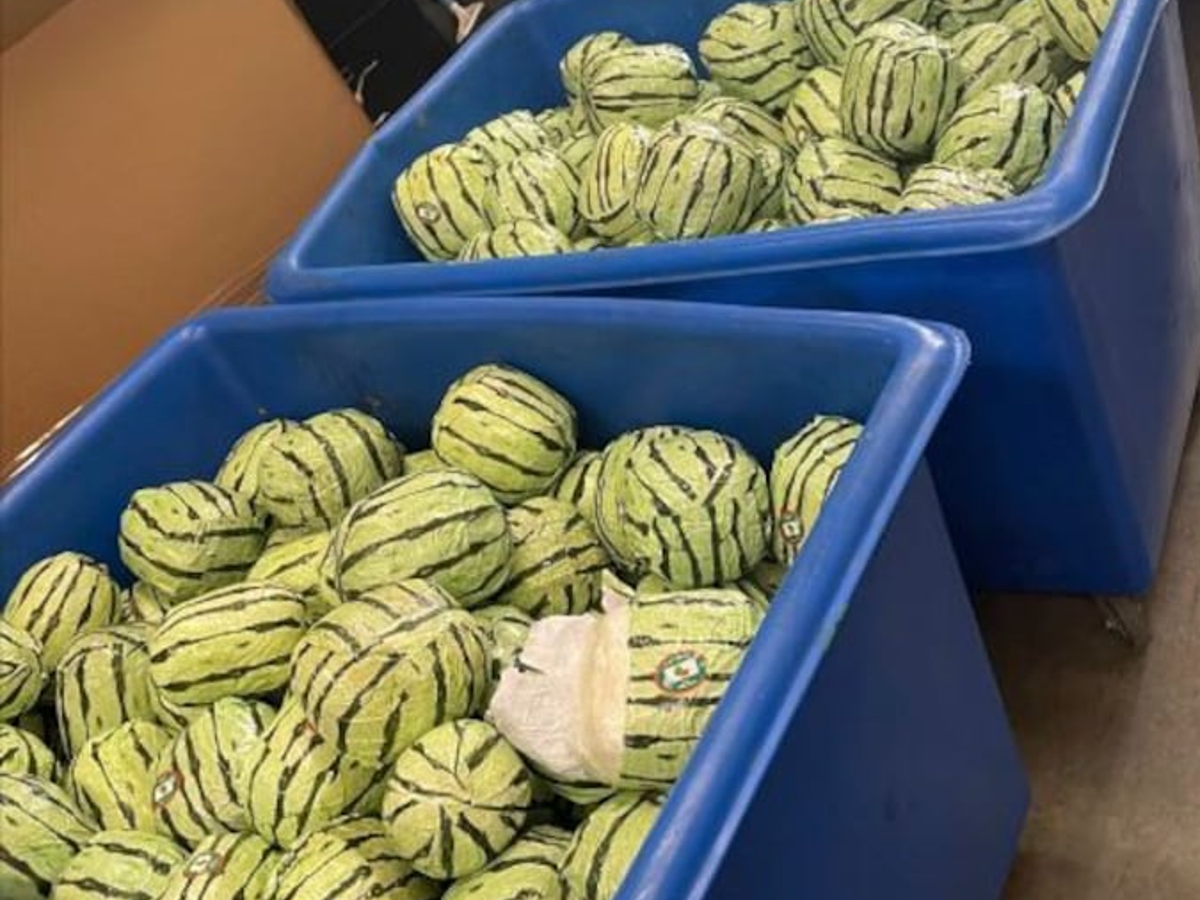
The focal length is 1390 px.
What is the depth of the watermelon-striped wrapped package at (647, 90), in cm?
203.5
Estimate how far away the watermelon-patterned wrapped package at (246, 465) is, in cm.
172.1
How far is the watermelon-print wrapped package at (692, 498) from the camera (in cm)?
137.4
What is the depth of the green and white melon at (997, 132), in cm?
165.6
